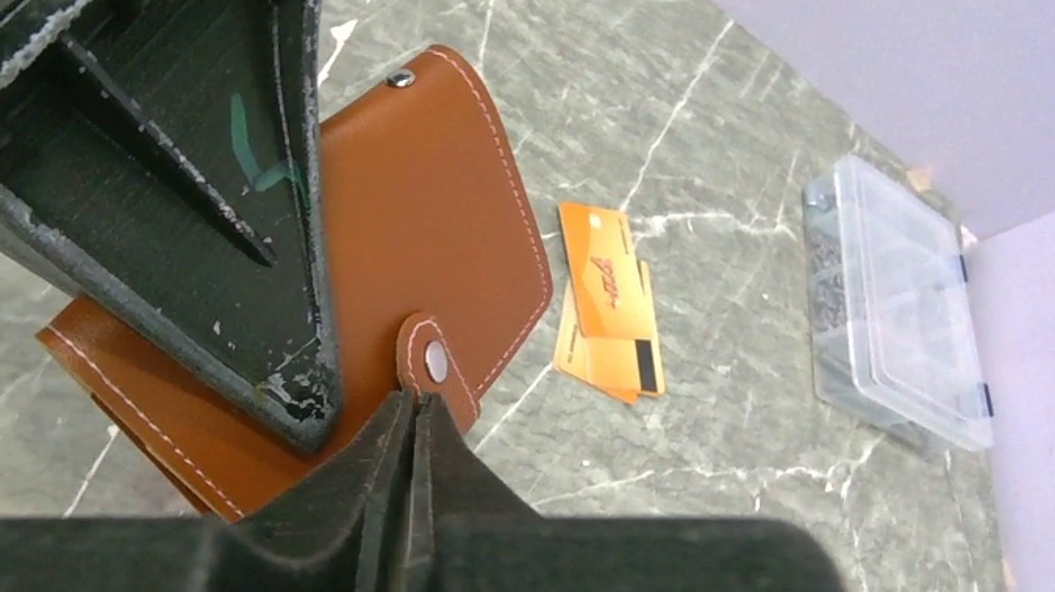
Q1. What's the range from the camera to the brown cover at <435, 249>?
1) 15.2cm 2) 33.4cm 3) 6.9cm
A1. 1

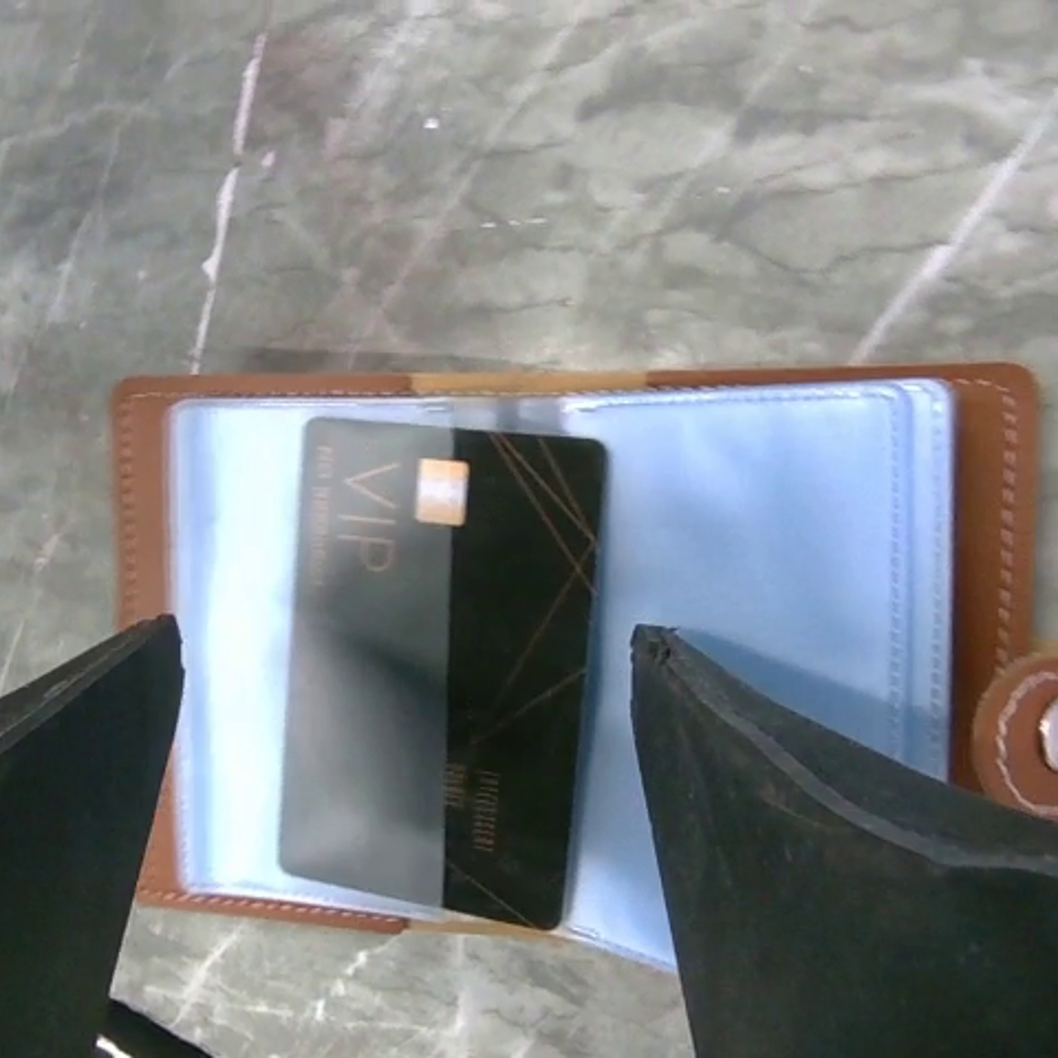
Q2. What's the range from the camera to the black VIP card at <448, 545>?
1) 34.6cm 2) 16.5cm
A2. 2

